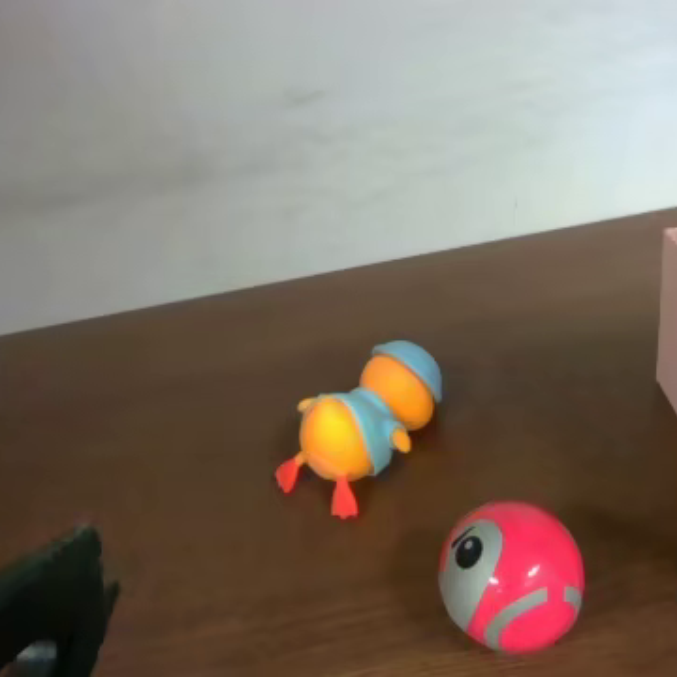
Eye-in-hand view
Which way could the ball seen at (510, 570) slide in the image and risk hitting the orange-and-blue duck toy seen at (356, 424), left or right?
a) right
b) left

b

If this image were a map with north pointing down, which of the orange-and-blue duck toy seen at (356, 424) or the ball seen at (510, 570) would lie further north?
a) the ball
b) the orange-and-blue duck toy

a

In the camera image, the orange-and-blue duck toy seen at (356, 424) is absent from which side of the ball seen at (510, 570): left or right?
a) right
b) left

a

